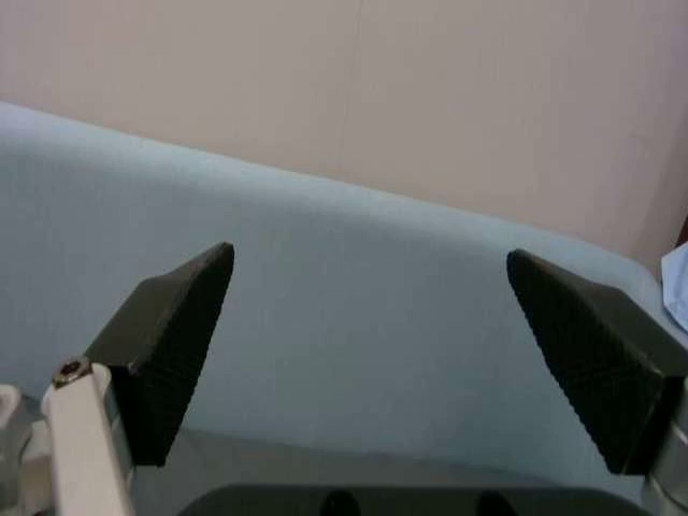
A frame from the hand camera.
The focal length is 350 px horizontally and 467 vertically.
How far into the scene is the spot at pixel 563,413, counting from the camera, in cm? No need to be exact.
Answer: 35cm
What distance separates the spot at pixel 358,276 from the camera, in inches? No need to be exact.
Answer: 12in
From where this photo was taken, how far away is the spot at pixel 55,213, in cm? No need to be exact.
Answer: 28cm
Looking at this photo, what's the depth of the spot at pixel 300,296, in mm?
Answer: 305mm
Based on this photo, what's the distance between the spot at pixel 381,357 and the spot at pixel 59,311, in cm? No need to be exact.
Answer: 28cm
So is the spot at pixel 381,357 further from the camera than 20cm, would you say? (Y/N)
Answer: Y
